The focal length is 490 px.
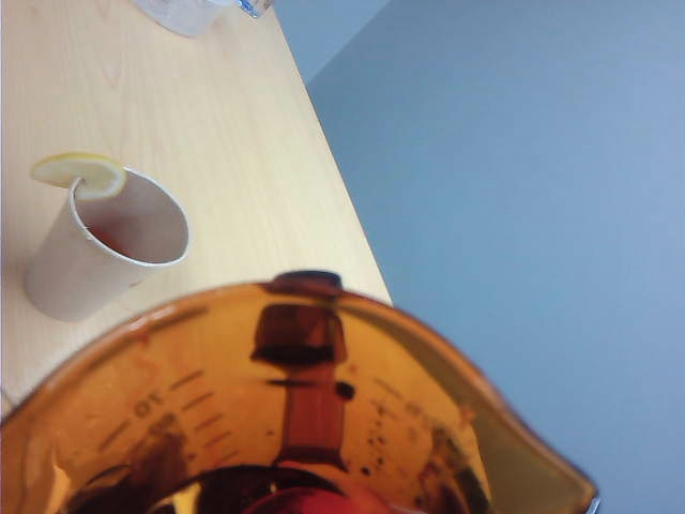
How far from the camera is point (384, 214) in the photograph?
2132 millimetres

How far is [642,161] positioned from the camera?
1.548 metres

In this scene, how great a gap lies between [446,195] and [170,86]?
1.511 m

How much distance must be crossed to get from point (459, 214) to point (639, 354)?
77.4 cm

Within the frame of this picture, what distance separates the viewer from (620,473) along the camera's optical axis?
4.536 feet

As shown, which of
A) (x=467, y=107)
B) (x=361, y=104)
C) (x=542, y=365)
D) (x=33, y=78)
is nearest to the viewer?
(x=33, y=78)

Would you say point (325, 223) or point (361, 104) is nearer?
point (325, 223)

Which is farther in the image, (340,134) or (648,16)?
(340,134)

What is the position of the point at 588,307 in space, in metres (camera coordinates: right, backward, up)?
(0.751, -1.535, -0.164)

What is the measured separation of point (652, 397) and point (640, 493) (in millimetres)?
262

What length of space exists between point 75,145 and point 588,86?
5.744ft

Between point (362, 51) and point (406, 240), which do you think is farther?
point (362, 51)

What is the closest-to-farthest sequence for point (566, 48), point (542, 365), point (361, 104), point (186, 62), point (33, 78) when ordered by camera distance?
point (33, 78) → point (186, 62) → point (542, 365) → point (566, 48) → point (361, 104)

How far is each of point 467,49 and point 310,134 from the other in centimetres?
152.3

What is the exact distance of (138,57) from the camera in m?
0.556

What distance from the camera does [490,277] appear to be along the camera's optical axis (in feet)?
5.758

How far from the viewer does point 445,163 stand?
6.561 feet

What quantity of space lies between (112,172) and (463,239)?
1.678 metres

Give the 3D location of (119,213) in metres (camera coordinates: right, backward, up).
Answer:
(-0.158, -0.337, 0.029)

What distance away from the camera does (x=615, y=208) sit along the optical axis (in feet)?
5.114

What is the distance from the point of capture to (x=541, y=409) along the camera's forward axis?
60.84 inches

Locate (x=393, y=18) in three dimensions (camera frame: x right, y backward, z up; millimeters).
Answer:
(214, -2345, 1135)

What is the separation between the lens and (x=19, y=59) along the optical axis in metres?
0.422
